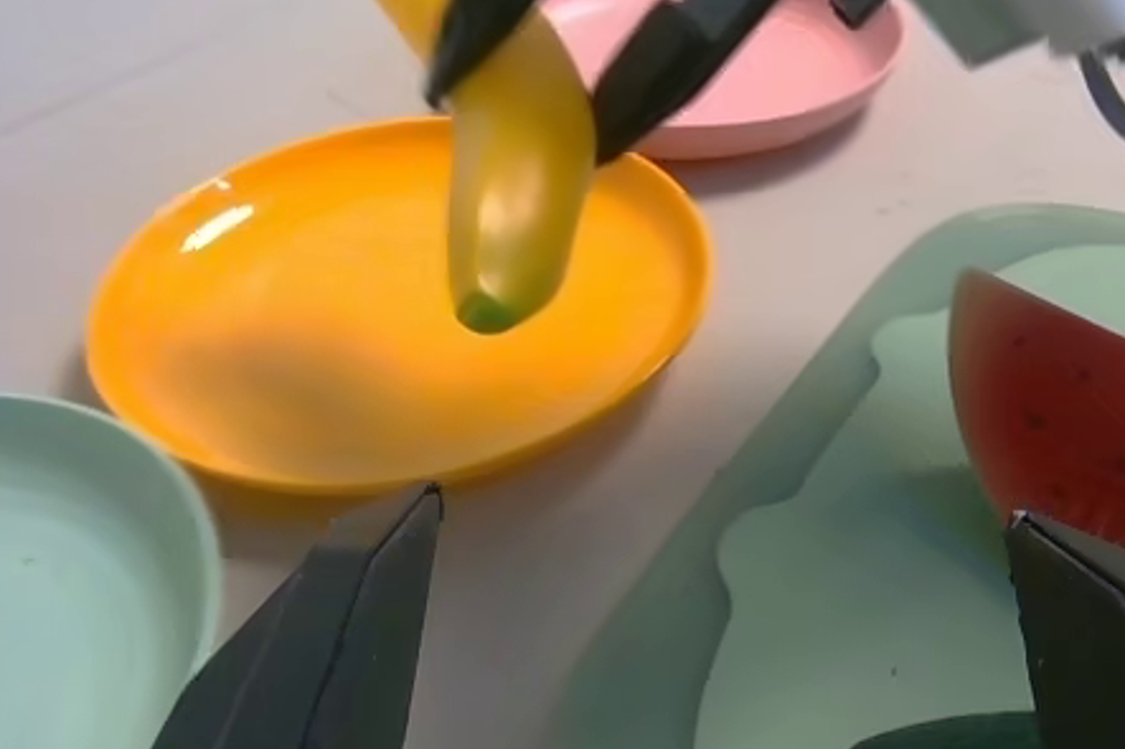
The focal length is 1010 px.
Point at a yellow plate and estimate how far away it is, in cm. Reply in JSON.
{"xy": [278, 336], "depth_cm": 35.0}
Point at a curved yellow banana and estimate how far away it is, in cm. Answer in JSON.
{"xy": [526, 145], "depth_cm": 23.7}
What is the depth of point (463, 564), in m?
0.29
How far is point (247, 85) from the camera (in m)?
0.47
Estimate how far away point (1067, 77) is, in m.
0.46
